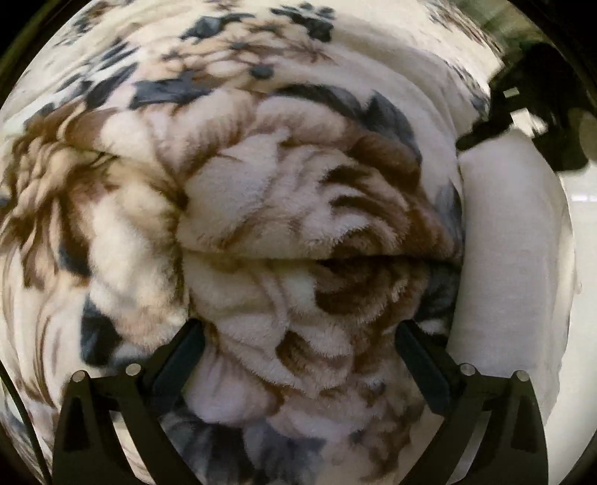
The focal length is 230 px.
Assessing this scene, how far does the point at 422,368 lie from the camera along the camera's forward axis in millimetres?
76

